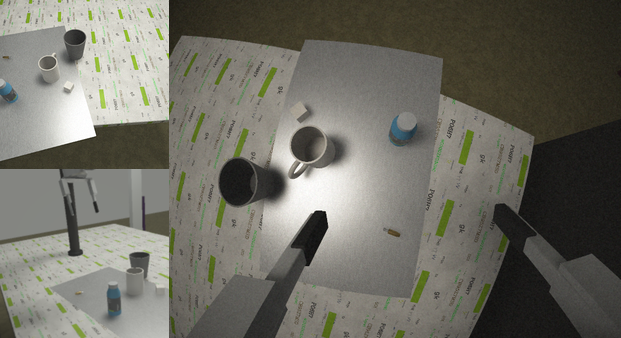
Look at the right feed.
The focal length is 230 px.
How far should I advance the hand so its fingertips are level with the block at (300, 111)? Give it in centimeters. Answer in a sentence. Ignoring sideways offset, the block at (300, 111) is ahead of the fingertips along the tool axis by 30.9 centimeters.
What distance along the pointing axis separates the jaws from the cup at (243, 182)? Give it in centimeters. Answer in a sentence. The remaining forward travel before the fingers are even with the cup at (243, 182) is 25.6 centimeters.
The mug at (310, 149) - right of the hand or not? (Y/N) N.
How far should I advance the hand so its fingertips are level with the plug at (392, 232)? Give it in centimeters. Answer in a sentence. Ignoring sideways offset, the plug at (392, 232) is ahead of the fingertips along the tool axis by 26.0 centimeters.
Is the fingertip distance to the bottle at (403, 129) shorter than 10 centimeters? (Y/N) N.
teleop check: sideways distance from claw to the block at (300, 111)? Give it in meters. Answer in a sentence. In the left-right direction, the block at (300, 111) is displaced from the claw by 0.192 meters left.
